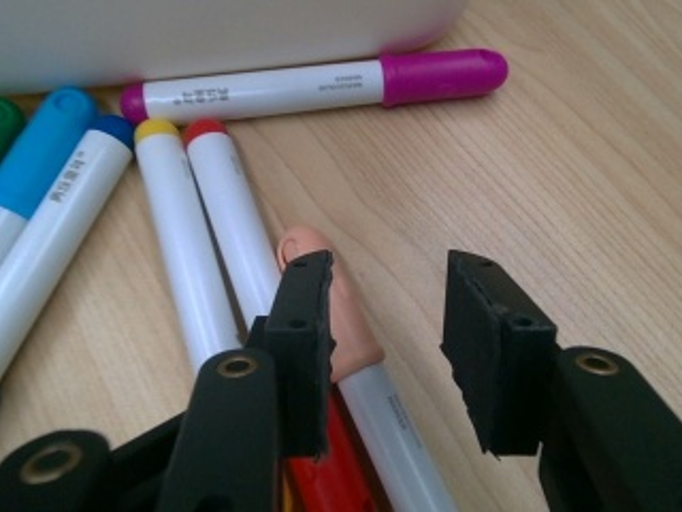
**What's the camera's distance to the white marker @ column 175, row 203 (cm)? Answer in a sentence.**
From the lens, the white marker @ column 175, row 203 is about 14 cm away.

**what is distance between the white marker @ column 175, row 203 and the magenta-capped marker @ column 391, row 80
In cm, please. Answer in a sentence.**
The real-world distance between the white marker @ column 175, row 203 and the magenta-capped marker @ column 391, row 80 is approximately 8 cm.

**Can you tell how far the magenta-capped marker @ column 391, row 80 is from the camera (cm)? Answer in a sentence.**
The magenta-capped marker @ column 391, row 80 is at a depth of 16 cm.

